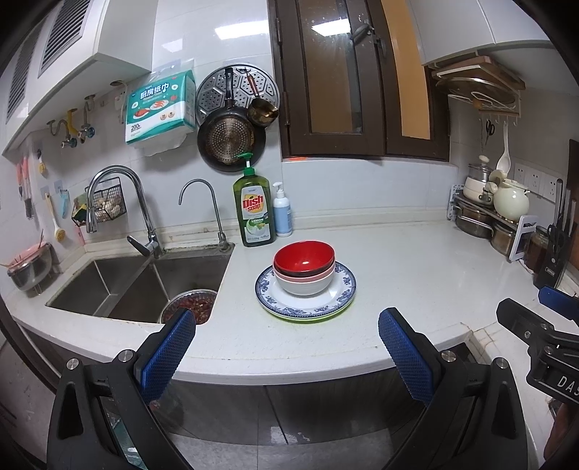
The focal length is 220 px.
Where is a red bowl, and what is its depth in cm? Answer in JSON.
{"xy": [306, 258], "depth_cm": 47.8}
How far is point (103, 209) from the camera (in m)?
0.637
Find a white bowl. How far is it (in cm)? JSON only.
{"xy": [312, 287], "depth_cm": 41.2}
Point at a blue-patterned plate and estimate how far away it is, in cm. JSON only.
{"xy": [326, 304], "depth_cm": 41.5}
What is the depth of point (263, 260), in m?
0.619
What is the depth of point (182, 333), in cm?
9.2
